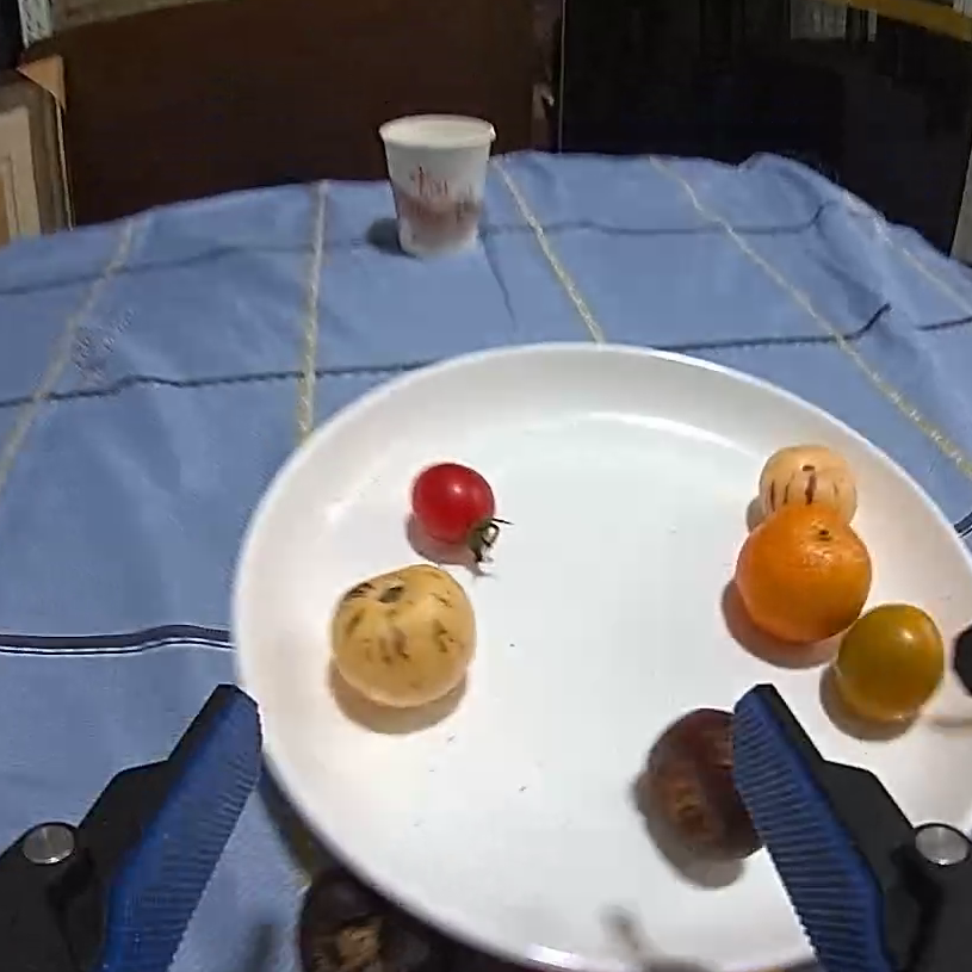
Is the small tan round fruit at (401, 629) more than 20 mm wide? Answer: yep
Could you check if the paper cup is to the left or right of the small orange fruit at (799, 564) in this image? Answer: left
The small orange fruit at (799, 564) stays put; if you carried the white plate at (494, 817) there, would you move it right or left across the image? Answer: right
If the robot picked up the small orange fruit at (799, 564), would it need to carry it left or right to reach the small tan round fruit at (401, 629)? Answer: left
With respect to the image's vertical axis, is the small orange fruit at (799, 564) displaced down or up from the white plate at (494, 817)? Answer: up
